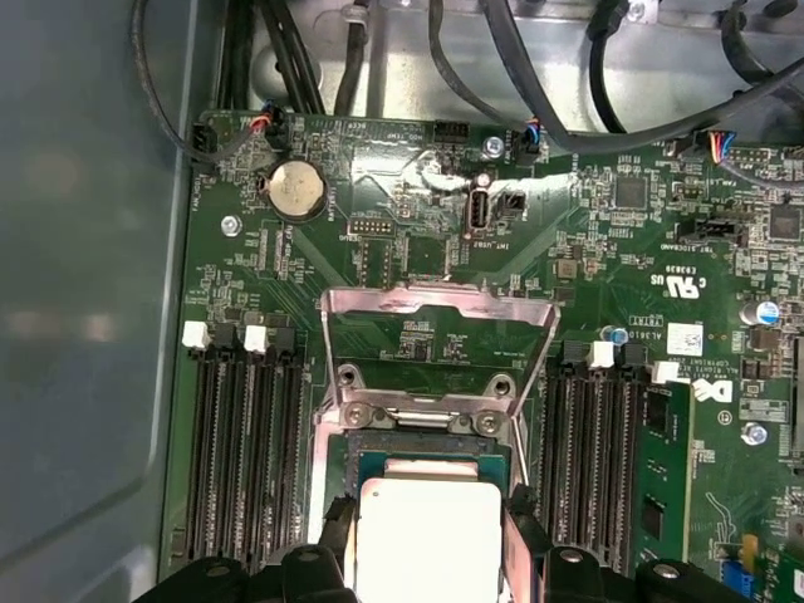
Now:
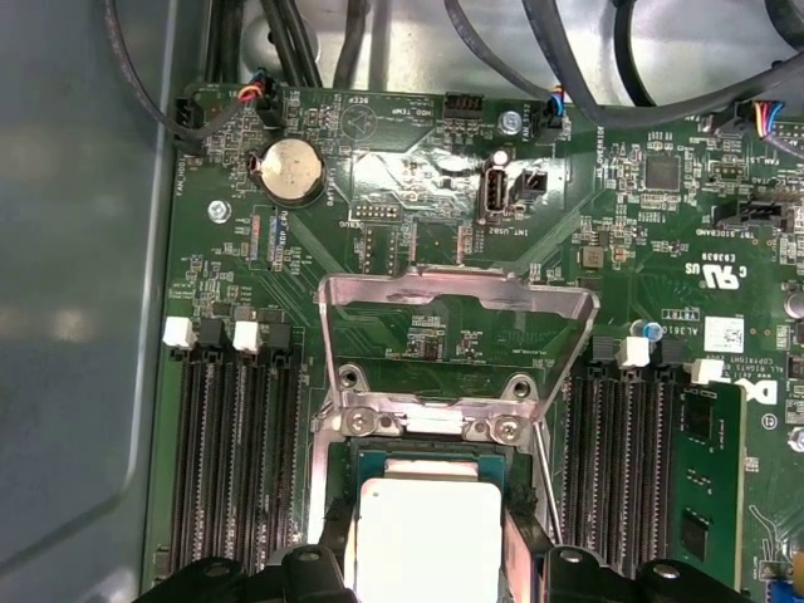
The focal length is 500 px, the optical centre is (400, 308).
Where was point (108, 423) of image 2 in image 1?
[133, 415]
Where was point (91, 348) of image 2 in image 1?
[120, 348]
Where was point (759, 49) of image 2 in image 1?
[722, 79]
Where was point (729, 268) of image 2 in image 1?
[690, 279]
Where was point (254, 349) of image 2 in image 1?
[262, 350]
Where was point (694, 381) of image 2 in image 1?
[653, 380]
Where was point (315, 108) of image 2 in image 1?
[318, 133]
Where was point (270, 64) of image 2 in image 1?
[277, 91]
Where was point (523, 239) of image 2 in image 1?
[504, 252]
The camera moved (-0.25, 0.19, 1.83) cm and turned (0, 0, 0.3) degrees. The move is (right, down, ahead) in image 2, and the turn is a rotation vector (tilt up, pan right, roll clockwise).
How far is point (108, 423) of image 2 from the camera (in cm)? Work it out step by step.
In image 1: (133, 415)
Lens distortion: small
With the camera's turn undone = (133, 415) rotated by (0, 0, -0.3) degrees = (134, 416)
Shift in x = 134 - 108 = 26 px
Pixels from centre = 134 - 400 = -266 px
Depth = (focal length × move right - pixels from centre × move ahead) / shift = (500 × (-0.25) - (-266) × 1.83) / 26 = (-125 - (-486.78)) / 26 = 361.78 / 26 = 13.9 cm
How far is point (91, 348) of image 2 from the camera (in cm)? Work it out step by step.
In image 1: (120, 348)
Lens distortion: small
With the camera's turn undone = (120, 348) rotated by (0, 0, -0.3) degrees = (120, 349)
Shift in x = 120 - 91 = 29 px
Pixels from centre = 120 - 400 = -280 px
Depth = (focal length × move right - pixels from centre × move ahead) / shift = (500 × (-0.25) - (-280) × 1.83) / 29 = (-125 - (-512.4)) / 29 = 387.4 / 29 = 13.4 cm
